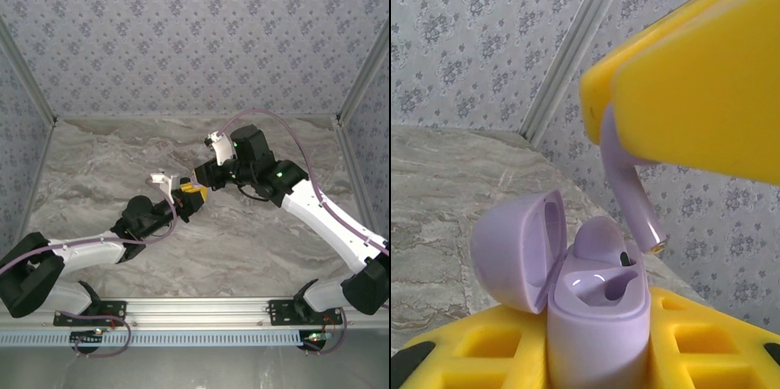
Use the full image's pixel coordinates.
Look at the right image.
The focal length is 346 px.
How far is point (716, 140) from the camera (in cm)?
5.1
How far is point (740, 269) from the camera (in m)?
0.65
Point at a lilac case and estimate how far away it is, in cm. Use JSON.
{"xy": [597, 319], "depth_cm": 5.9}
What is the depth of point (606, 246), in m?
0.09
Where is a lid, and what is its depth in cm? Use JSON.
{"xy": [519, 248], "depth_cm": 6.0}
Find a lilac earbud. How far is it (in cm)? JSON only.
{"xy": [628, 191], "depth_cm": 6.9}
